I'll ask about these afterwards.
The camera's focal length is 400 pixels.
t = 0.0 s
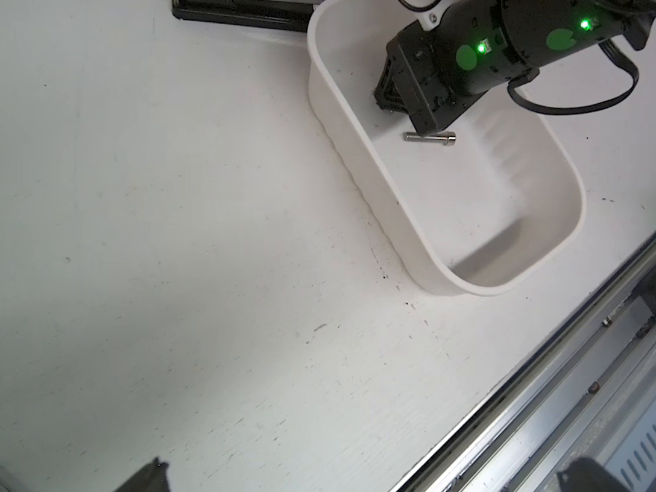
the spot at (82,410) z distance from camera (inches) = 10.4
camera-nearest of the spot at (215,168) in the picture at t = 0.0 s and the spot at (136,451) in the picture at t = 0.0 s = spot at (136,451) in the picture at t = 0.0 s
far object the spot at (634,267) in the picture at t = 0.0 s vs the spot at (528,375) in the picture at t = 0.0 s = spot at (634,267) in the picture at t = 0.0 s
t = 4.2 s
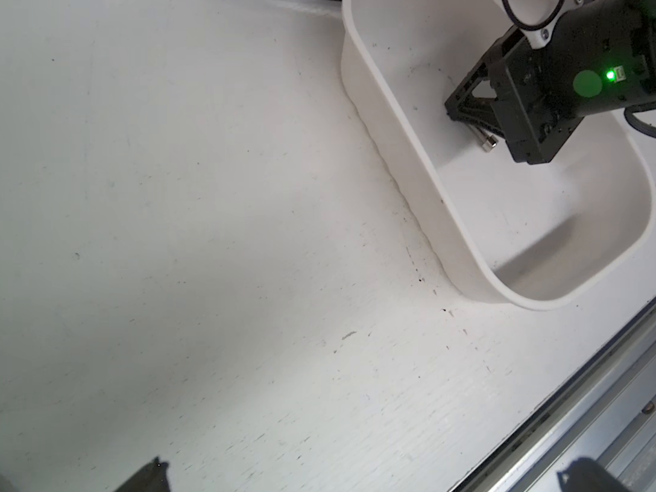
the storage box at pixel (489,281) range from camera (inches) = 9.2
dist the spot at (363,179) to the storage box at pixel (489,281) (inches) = 4.6
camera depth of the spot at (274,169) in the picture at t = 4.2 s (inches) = 11.5
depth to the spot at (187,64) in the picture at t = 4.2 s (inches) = 11.8
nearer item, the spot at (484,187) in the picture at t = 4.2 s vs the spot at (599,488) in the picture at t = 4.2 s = spot at (599,488) in the picture at t = 4.2 s
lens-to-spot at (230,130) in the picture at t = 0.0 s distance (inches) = 13.1
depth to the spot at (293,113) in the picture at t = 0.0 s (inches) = 13.7
